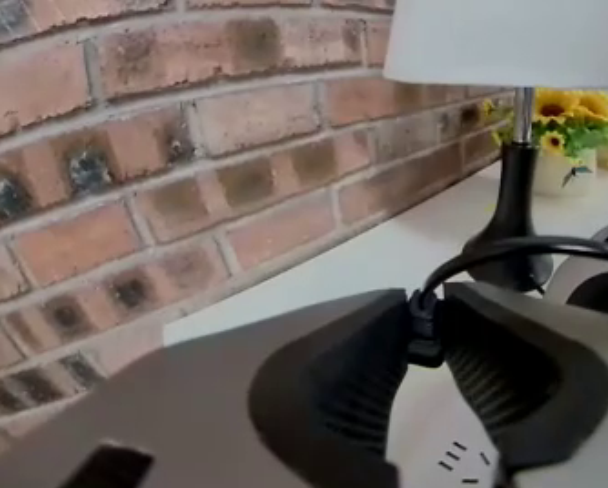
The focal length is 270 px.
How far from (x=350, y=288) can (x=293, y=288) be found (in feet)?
0.187

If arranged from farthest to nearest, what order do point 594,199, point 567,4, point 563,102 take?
point 594,199
point 563,102
point 567,4

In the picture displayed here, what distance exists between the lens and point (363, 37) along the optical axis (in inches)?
8.87

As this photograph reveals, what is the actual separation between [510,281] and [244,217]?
0.832 feet

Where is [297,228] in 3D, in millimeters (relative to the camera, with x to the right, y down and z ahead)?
(-7, -16, 309)

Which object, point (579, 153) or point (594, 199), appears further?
point (594, 199)

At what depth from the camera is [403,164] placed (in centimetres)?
32.9

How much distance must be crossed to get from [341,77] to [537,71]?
212 mm

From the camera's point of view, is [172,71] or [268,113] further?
[268,113]

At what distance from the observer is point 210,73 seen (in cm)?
20.3

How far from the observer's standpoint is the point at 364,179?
0.315 metres

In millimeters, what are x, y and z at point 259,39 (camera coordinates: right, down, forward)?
(-51, -164, 200)

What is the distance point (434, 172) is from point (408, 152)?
0.225ft

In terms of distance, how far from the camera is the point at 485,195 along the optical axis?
0.342 metres

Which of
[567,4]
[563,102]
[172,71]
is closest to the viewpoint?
[567,4]

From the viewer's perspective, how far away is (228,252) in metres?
0.288

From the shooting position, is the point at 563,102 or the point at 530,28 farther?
the point at 563,102

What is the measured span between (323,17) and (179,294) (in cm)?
29.3

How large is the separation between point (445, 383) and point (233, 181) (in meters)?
0.232

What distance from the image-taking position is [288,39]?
0.207m

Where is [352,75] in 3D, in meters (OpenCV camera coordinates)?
(0.039, -0.169, 0.245)

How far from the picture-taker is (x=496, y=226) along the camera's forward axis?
216 mm

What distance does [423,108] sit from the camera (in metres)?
0.298
